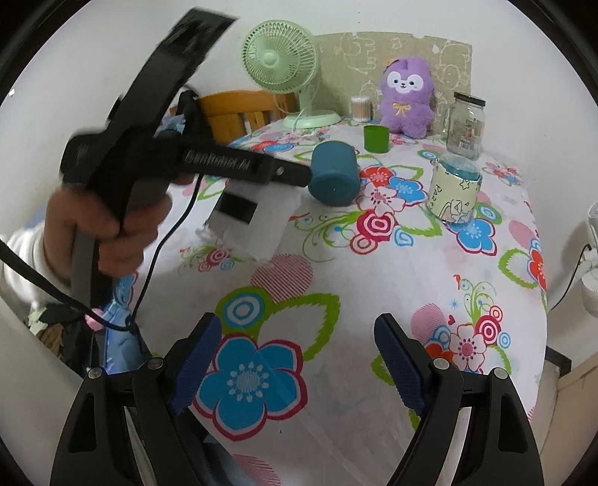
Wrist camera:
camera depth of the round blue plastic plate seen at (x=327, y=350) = not in the image
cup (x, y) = (x=335, y=174)
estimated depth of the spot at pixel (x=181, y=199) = 14.9in
